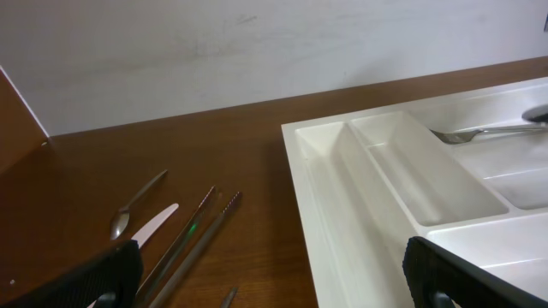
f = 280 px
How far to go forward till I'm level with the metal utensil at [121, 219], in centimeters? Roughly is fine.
About 21 centimeters.
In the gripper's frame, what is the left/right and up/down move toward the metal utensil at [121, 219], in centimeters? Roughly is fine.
20 centimeters to the left, 16 centimeters down.
